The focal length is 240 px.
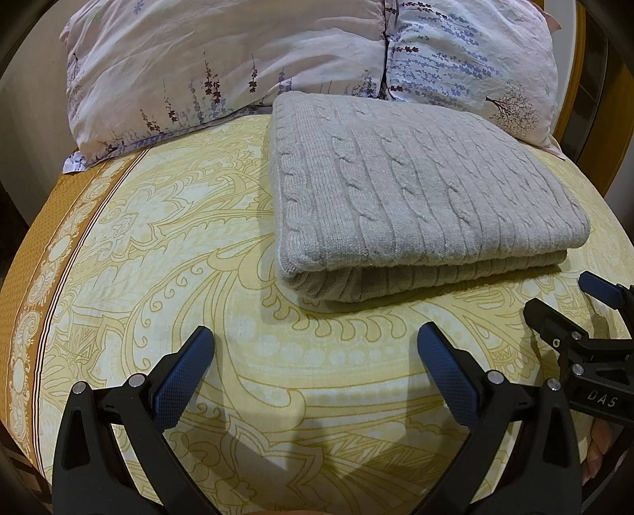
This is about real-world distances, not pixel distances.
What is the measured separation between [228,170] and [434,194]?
0.552 ft

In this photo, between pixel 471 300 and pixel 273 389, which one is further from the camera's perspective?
pixel 471 300

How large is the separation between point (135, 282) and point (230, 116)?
25.1 centimetres

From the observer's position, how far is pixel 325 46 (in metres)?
0.217

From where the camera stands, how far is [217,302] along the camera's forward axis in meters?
0.121

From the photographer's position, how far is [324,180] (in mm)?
105

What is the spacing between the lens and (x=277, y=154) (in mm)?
122

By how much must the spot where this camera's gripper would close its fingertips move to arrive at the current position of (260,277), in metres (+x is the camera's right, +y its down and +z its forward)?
(-0.030, -0.024, 0.000)

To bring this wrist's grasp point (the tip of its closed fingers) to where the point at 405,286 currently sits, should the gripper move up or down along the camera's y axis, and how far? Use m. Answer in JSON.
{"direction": "up", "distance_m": 0.020}

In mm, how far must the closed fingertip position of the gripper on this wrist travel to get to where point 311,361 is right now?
31

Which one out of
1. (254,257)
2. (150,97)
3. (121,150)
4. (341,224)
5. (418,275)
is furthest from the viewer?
(121,150)

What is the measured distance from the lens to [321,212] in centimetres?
9.4

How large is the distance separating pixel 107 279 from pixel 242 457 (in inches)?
5.86

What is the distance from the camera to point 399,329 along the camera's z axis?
4.42 inches

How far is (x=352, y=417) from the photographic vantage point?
0.087 m

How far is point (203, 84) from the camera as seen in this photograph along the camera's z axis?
221mm

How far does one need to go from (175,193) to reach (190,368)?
6.39 inches

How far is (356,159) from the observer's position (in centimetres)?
11.2

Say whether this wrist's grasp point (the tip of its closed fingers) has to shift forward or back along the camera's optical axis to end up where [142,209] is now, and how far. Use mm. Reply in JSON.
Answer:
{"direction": "forward", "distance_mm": 44}

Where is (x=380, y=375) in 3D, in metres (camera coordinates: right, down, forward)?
(0.029, 0.054, 0.099)

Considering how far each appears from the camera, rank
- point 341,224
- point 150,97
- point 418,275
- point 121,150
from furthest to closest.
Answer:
1. point 121,150
2. point 150,97
3. point 418,275
4. point 341,224

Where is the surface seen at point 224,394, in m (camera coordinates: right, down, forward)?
(-0.042, 0.063, 0.093)

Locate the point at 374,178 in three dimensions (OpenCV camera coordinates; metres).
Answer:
(0.027, -0.036, 0.106)

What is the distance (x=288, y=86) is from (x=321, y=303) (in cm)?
26.7

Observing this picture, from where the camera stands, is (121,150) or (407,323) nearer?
(407,323)

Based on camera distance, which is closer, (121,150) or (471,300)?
(471,300)

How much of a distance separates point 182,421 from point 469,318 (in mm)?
157
